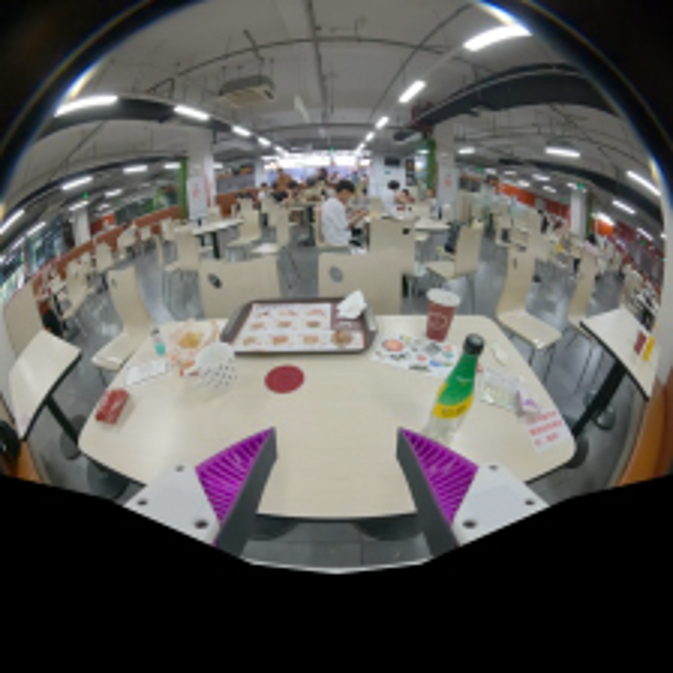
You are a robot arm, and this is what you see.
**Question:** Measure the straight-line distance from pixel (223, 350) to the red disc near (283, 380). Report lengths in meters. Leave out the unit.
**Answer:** 0.155

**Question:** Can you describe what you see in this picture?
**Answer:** I see my two purple-lined gripper fingers in front of a pale cafeteria table holding a tray, a cup, a bottle and other litter, with many chairs, tables and a few seated people in the large dining hall beyond.

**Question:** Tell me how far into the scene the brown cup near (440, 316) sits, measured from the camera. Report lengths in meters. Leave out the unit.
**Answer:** 0.650

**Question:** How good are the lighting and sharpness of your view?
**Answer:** The scene is brightly lit by ceiling lights, but the wide fisheye image is low in resolution and a bit soft.

